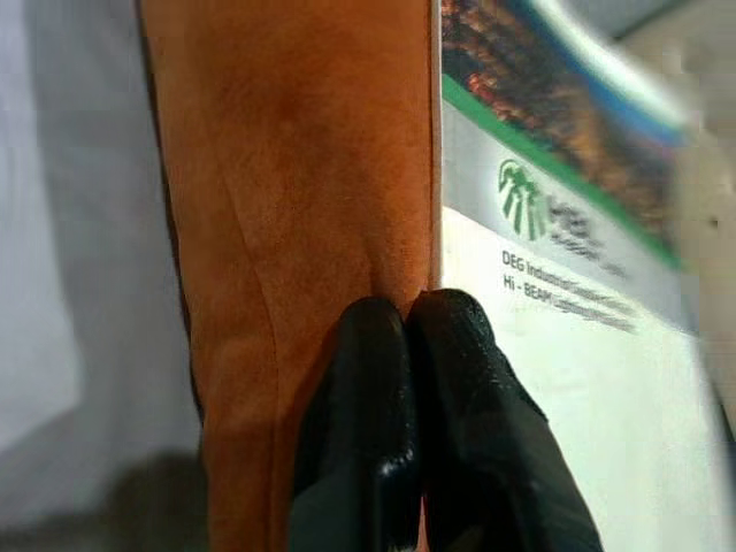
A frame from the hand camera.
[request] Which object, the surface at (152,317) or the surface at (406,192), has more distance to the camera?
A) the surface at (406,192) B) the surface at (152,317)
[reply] B)
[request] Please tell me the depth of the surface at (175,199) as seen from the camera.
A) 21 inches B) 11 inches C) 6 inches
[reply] C)
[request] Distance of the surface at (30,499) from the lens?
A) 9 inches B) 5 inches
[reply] B)
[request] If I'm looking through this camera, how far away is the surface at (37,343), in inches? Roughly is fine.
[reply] 5 inches
